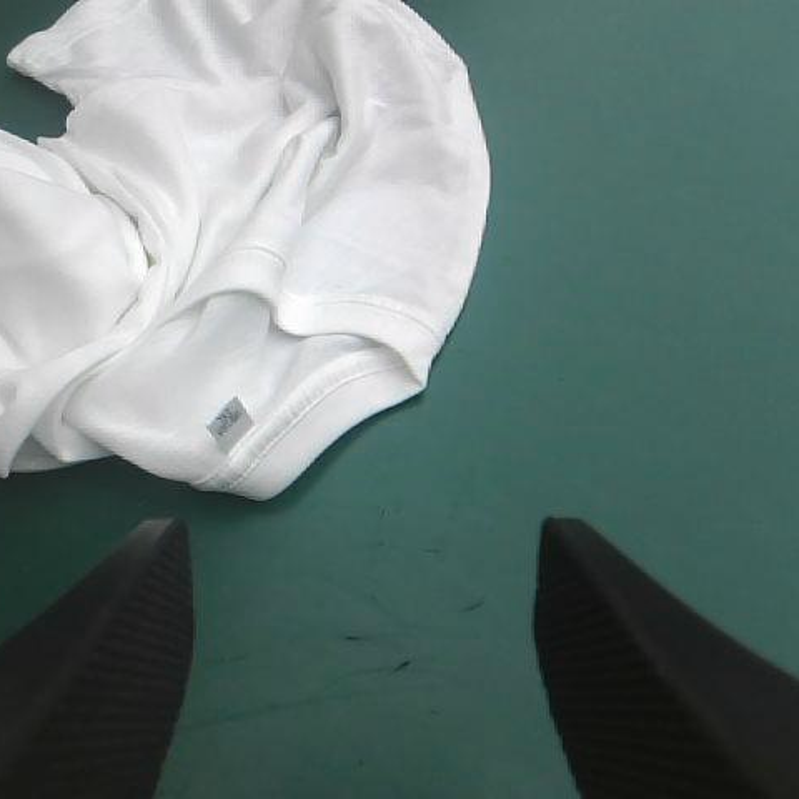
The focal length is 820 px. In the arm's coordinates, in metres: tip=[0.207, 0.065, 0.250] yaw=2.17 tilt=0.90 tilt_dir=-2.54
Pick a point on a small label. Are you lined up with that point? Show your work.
Small label: at (227, 421)
Where the gripper would land if lowered vertically: (345, 732)
Offset right in the picture ≈ -0.048 m
Offset up in the picture ≈ 0.108 m
Picture right, in the arm's axes = (cos(yaw), sin(yaw)) = (cos(2.17), sin(2.17)) = (-0.564, 0.826)
Picture up, in the arm's axes = (-sin(yaw), cos(yaw)) = (-0.826, -0.564)
Move = offset right × picture right + offset up × picture up = -0.048 × (-0.564, 0.826) + 0.108 × (-0.826, -0.564) = (-0.062, -0.101) m
Goal = tip + move = (0.207, 0.065) + (-0.062, -0.101) = (0.145, -0.036) m
Distance to move = √((-0.062)² + (-0.101)²) = 0.119 m
Lined up (within 0.02 m)? 0.119 ≥ 0.02, so no
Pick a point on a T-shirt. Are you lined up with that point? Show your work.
T-shirt: at (153, 250)
Where the gripper would land if lowered vertically: (345, 732)
Offset right in the picture ≈ -0.088 m
Offset up in the picture ≈ 0.192 m
Picture right, in the arm's axes = (cos(yaw), sin(yaw)) = (cos(2.17), sin(2.17)) = (-0.564, 0.826)
Picture up, in the arm's axes = (-sin(yaw), cos(yaw)) = (-0.826, -0.564)
Move = offset right × picture right + offset up × picture up = -0.088 × (-0.564, 0.826) + 0.192 × (-0.826, -0.564) = (-0.109, -0.181) m
Goal = tip + move = (0.207, 0.065) + (-0.109, -0.181) = (0.098, -0.116) m
Distance to move = √((-0.109)² + (-0.181)²) = 0.211 m
Lined up (within 0.02 m)? 0.211 ≥ 0.02, so no
